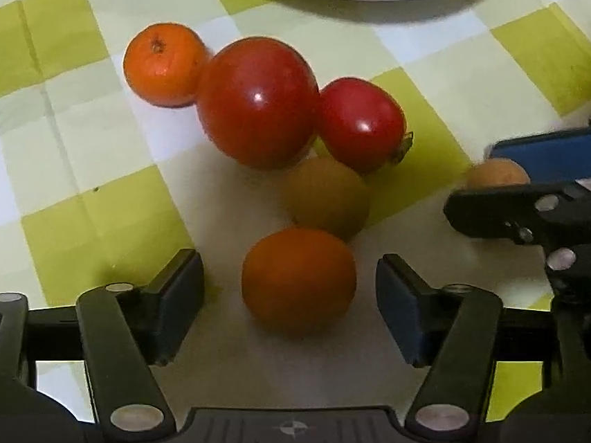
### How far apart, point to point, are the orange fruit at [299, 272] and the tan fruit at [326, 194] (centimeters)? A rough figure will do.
The distance from the orange fruit at [299, 272] to the tan fruit at [326, 194] is 3 centimeters.

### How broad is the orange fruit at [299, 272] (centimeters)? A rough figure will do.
To fit around the orange fruit at [299, 272], the fingers should spread 3 centimeters.

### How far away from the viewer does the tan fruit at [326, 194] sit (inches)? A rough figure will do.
The tan fruit at [326, 194] lies at roughly 6 inches from the camera.

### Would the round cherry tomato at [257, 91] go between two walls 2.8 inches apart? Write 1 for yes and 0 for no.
1

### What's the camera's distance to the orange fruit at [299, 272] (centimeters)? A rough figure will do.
In this image, the depth of the orange fruit at [299, 272] is roughly 14 centimeters.

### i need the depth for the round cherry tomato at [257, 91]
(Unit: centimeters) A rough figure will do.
The depth of the round cherry tomato at [257, 91] is 16 centimeters.

